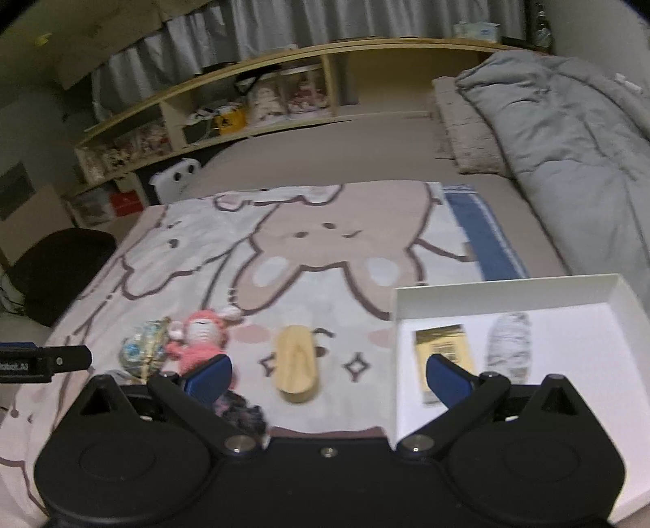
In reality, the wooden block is 2.0 inches wide.
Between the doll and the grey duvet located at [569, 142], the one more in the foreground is the doll.
